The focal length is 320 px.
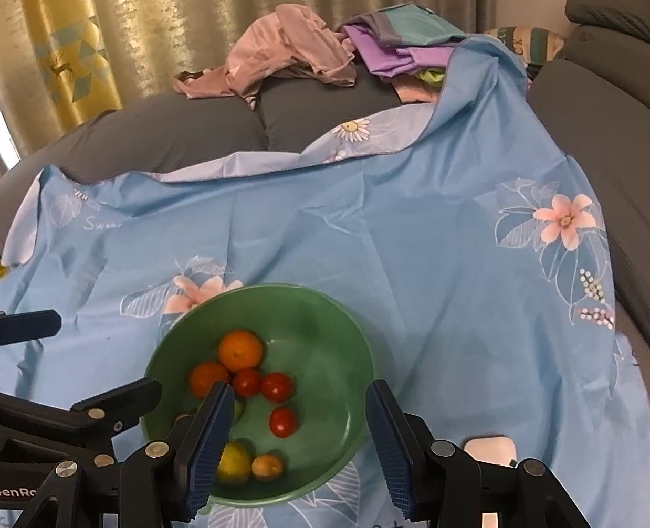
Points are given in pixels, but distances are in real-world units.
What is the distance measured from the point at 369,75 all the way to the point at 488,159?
28.2 centimetres

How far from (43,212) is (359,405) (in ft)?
2.422

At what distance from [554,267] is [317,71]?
50.6cm

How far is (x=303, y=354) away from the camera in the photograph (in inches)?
12.77

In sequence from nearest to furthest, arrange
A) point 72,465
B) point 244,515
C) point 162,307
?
point 72,465
point 244,515
point 162,307

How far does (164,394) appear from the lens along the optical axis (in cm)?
25.8

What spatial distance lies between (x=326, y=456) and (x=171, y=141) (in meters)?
0.599

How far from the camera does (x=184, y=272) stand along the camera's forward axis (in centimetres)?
43.1

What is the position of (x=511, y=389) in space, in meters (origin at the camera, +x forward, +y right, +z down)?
(0.293, 0.208, 0.129)

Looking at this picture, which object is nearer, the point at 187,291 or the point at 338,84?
the point at 187,291

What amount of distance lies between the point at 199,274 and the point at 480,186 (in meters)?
0.487

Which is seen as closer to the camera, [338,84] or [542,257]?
[542,257]

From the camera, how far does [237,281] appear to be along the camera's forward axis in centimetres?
37.9

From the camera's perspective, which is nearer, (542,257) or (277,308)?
(277,308)

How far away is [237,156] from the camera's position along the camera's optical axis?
1.897 ft

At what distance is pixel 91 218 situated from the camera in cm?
55.5

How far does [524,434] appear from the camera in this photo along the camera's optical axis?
0.829ft

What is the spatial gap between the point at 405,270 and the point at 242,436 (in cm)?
28.7

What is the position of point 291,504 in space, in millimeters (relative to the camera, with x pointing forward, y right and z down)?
(220, -26, 204)

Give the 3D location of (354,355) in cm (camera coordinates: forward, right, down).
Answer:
(27.6, 2.6, 7.9)

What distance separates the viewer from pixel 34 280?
45.9 cm

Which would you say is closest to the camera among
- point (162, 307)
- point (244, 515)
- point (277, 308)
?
point (244, 515)

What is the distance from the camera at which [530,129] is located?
0.476 metres
